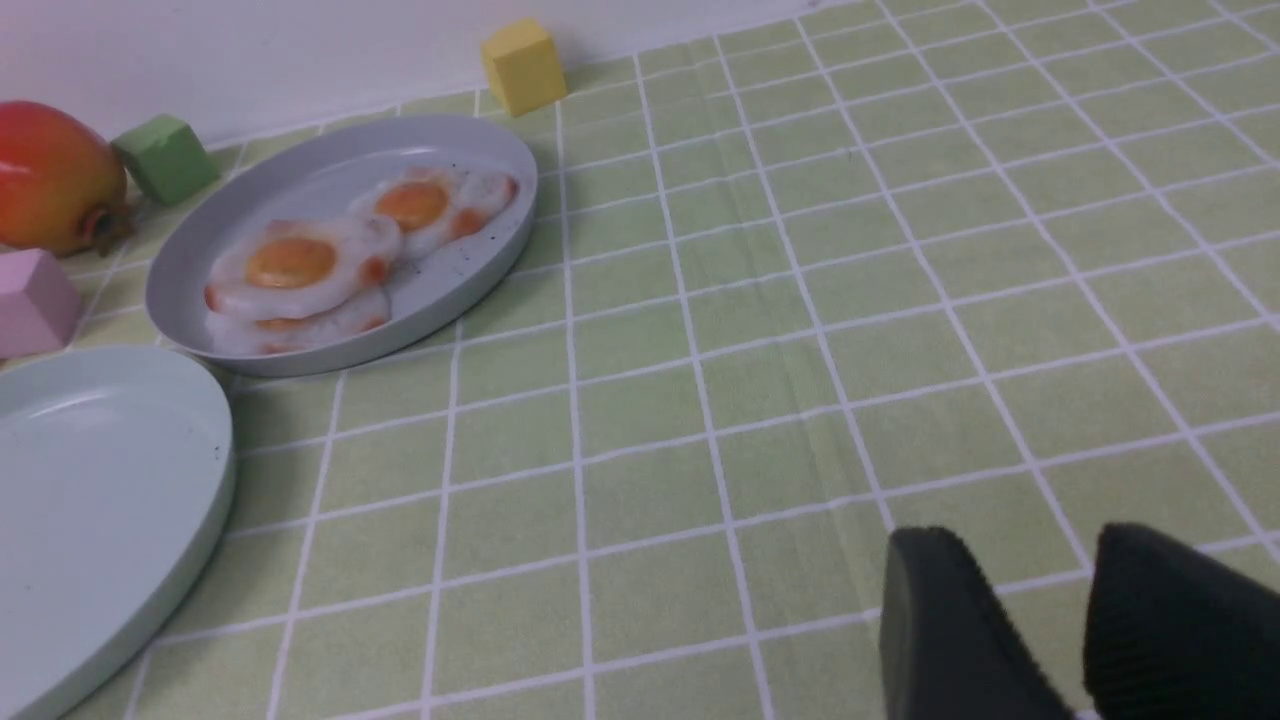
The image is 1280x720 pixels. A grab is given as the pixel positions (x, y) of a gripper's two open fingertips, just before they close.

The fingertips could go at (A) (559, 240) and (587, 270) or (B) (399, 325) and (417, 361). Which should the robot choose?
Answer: B

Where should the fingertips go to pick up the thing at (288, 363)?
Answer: [[400, 311], [429, 372]]

